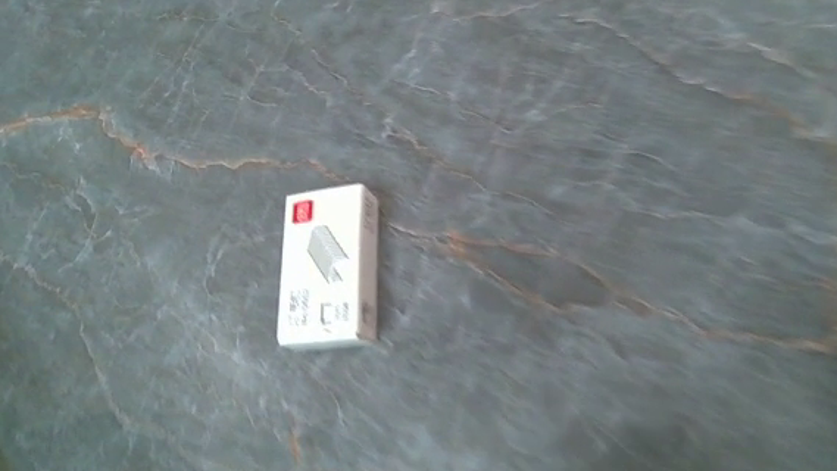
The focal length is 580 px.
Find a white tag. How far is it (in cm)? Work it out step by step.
Location: (328, 265)
Opposite edges: (326, 346), (331, 189)
Span in pixels = √((331 − 326)² + (346 − 189)²) = 157 px
True span ≈ 5.7 cm
Distance from the camera = focal length × true span / span in pixels = 580 × 5.7 / 157 = 21.1 cm
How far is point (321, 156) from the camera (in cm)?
23.2
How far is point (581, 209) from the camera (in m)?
0.196
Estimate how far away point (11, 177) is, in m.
0.278
